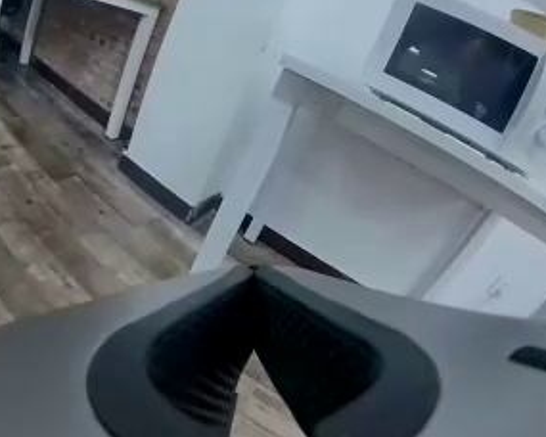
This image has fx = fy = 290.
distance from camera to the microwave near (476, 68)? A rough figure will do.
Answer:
Roughly 44 centimeters from the viewpoint.
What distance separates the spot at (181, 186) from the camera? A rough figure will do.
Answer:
Maybe 114 centimeters.
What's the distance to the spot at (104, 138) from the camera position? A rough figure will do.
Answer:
134 centimeters from the camera.
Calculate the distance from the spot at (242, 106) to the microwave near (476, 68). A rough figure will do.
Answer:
Estimated: 71 centimeters.
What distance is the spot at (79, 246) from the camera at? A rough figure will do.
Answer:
85 centimeters.
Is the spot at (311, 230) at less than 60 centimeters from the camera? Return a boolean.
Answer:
false
